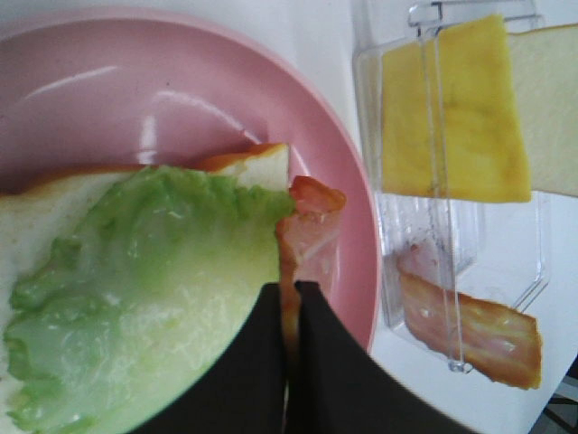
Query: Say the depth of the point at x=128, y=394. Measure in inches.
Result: 5.6
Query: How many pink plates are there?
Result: Just one.
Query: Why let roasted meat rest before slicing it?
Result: Resting helps the meat keep its juices when it is cut.
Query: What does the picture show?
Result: A gripper is over a pink plate of bread and lettuce, beside a clear holder with a yellow slice, a pale slice and a strip that looks like bacon.
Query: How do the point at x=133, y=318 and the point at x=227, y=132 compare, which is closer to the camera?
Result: point at x=133, y=318
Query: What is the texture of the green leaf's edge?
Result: It is ruffled and crinkly.
